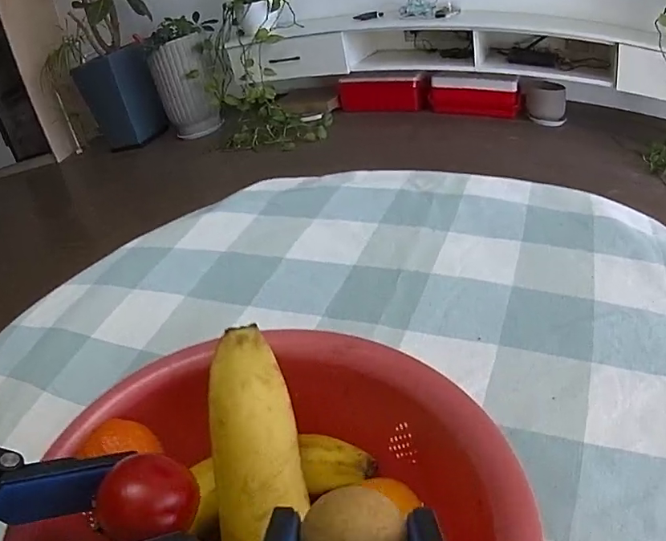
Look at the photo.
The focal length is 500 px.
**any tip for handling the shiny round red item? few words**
Grip gently, don't squash it.

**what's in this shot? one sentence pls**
A wrist or gripper camera view of a red plastic bowl of produce on a checked tablecloth, with potted plants and a low white cabinet in the background.

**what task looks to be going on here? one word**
Picking

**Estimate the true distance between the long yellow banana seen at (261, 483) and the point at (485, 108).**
190.9 cm or so.

